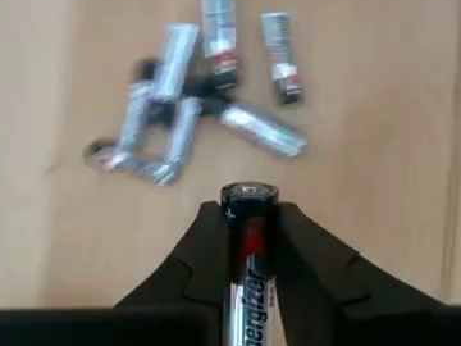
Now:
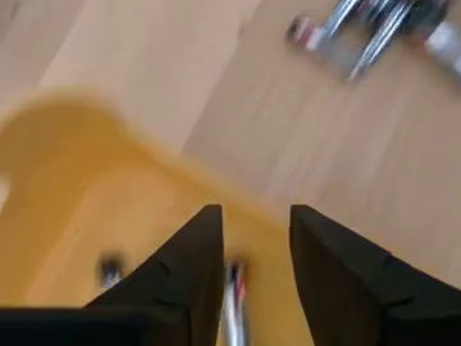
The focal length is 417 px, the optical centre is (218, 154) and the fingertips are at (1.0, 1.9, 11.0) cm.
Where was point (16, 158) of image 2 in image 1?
out of view
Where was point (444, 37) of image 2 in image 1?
[242, 114]
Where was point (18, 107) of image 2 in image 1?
out of view
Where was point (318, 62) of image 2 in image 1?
[134, 171]
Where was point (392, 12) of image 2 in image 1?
[183, 100]
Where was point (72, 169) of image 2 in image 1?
out of view
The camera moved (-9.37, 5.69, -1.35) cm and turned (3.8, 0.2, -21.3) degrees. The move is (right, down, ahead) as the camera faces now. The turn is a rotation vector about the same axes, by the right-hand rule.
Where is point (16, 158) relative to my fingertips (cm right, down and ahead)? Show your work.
Same point in image 1: out of view, so can't triangulate
Depth by eye ≈ 16.1 cm
Right of the camera = (x − centre x) × depth ÷ focal length = (16 − 218) × 16.1 ÷ 417 = -7.8 cm
Down from the camera = (y − centre y) × depth ÷ focal length = (158 − 154) × 16.1 ÷ 417 = 0.2 cm
Offset = (right, down, depth) − fingertips = (-7.8, 0.2, 16.1) − (1.0, 1.9, 11.0) = (-8.8, -1.7, 5.1) cm
Would the fingertips close on that exact spot? no
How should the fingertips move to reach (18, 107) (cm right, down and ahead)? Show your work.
Same point in image 1: out of view, so can't triangulate
Depth by eye ≈ 14.7 cm
Right of the camera = (x − centre x) × depth ÷ focal length = (18 − 218) × 14.7 ÷ 417 = -7.1 cm
Down from the camera = (y − centre y) × depth ÷ focal length = (107 − 154) × 14.7 ÷ 417 = -1.7 cm
Offset = (right, down, depth) − fingertips = (-7.1, -1.7, 14.7) − (1.0, 1.9, 11.0) = (-8.1, -3.6, 3.7) cm
Would the fingertips close on that exact spot? no
